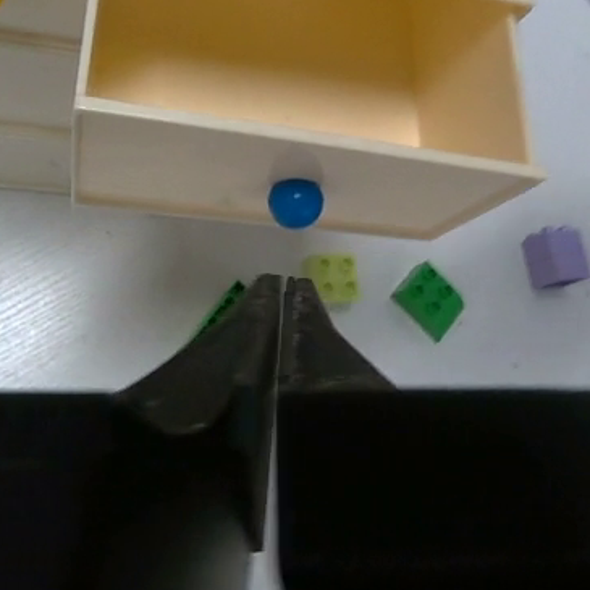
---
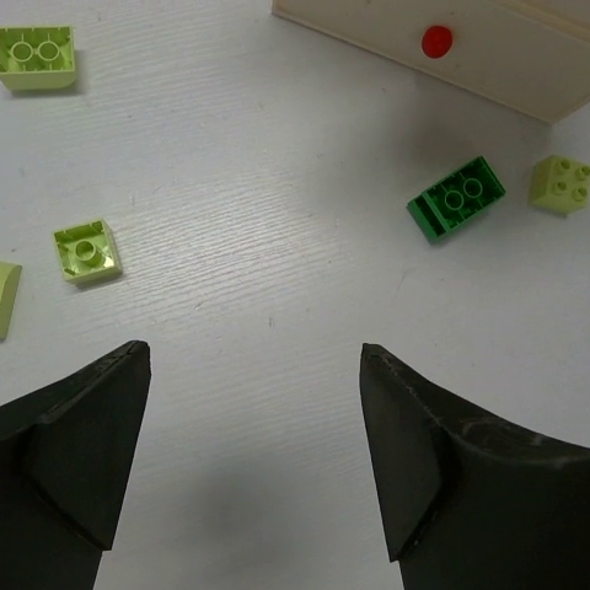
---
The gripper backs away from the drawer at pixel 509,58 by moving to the left.
